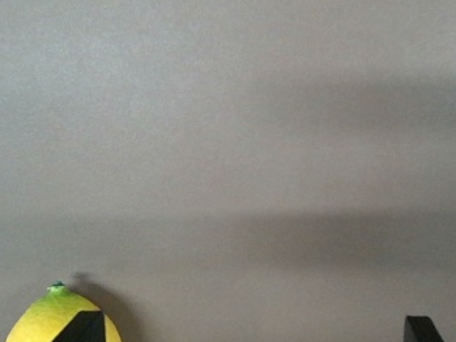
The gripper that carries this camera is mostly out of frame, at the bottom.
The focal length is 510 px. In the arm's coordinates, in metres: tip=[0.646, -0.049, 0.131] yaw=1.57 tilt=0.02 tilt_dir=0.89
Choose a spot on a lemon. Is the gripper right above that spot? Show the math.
Lemon: pixel (52, 312)
Spot straight below the gripper: (266, 231)
Offset right in the image ~ -0.114 m
Offset up in the image ~ -0.032 m
Image right, in the arm's axes = (cos(yaw), sin(yaw)) = (cos(1.57), sin(1.57)) = (0.001, 1.000)
Image up, in the arm's axes = (-sin(yaw), cos(yaw)) = (-1.000, 0.001)
Move = offset right * image right + offset up * image up = -0.114 * (0.001, 1.000) + (-0.032) * (-1.000, 0.001) = (0.032, -0.114) m
Target = tip + move = (0.646, -0.049) + (0.032, -0.114) = (0.678, -0.163) m
Length of the move = sqrt(0.032**2 + (-0.114)**2) = 0.118 m
Lined up (within 0.02 m)? 0.118 >= 0.02, so no
